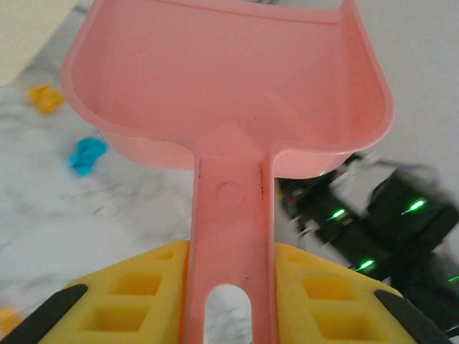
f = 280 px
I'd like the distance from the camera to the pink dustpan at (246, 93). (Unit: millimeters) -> Approx. 147 millimeters.
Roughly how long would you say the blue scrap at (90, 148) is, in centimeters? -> Approx. 5.5 centimeters.
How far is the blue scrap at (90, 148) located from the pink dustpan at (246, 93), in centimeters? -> Approx. 32.1 centimeters.
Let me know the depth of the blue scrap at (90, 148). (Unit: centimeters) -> Approx. 39.4 centimeters.
